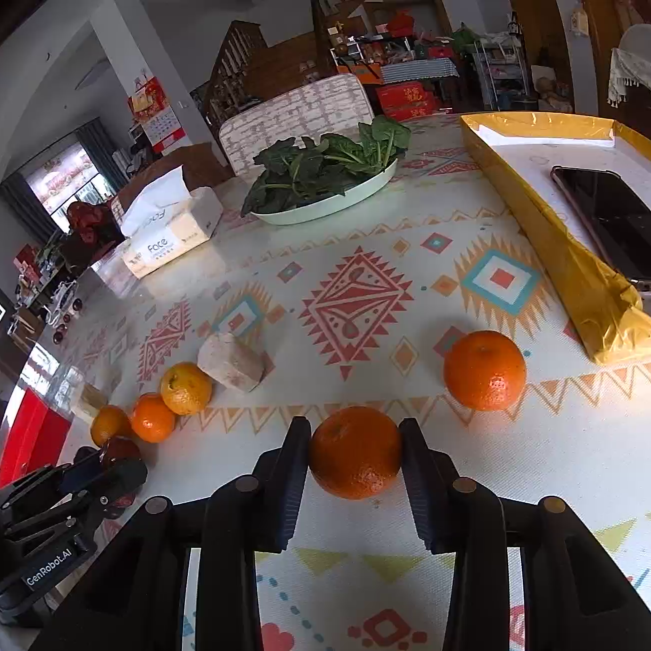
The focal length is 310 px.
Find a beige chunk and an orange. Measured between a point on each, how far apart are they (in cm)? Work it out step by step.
Beige chunk: at (224, 358), depth ~ 15.5 cm
Orange: at (354, 448), depth ~ 9.9 cm
Gap in the image plane ~ 7.4 cm
Depth gap = 15.5 - 9.9 = 5.6 cm
Total distance = sqrt(gap in the image plane**2 + depth gap**2) = sqrt(7.4**2 + 5.6**2) = 9.3 cm
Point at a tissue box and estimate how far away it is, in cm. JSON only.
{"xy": [185, 225], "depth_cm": 32.0}
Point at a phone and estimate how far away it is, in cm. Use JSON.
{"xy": [596, 200], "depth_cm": 16.2}
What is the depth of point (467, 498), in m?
0.07
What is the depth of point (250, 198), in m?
0.29
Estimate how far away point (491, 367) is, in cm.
10.9
